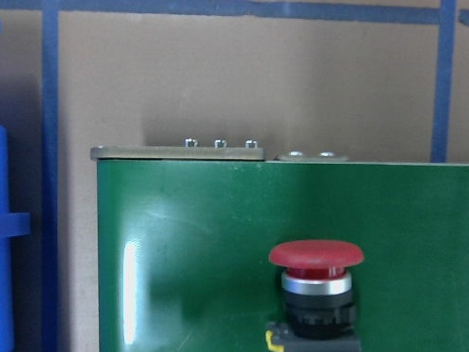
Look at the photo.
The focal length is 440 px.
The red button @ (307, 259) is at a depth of 19.5 centimeters.
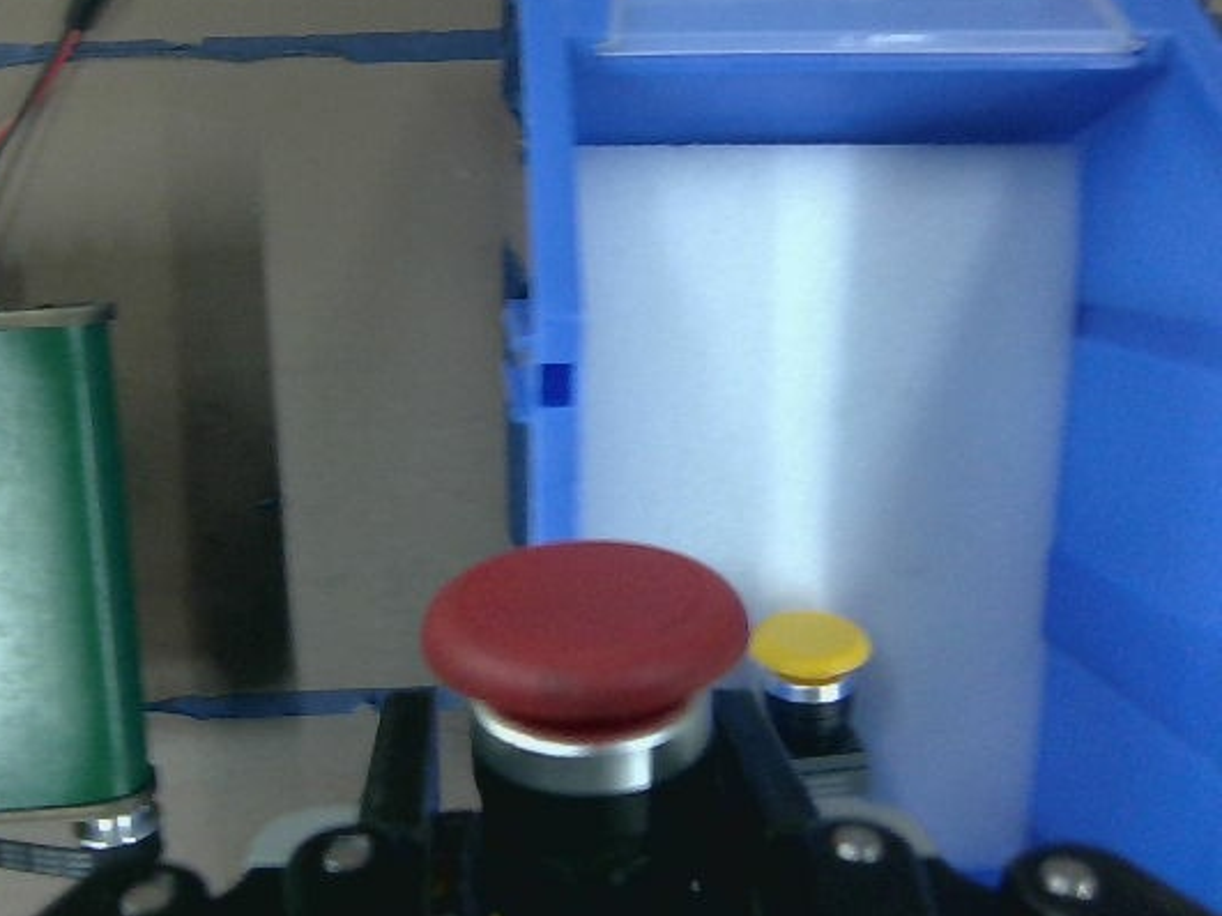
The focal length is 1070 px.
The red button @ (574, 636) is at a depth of 13.0 centimeters.
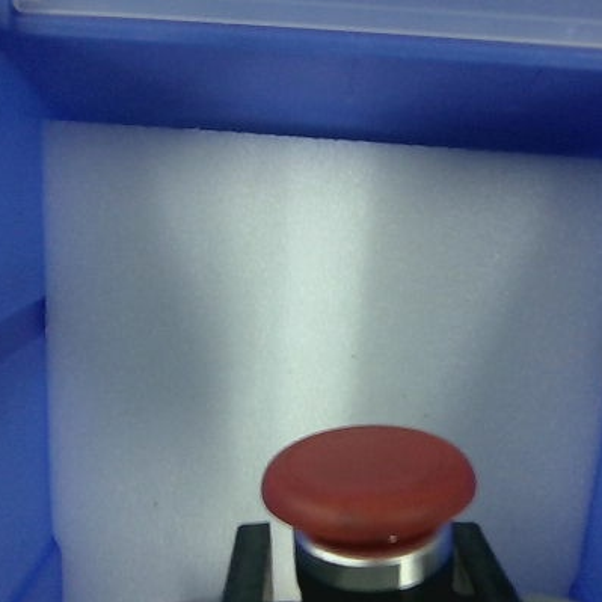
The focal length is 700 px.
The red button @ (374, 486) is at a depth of 12.9 centimeters.
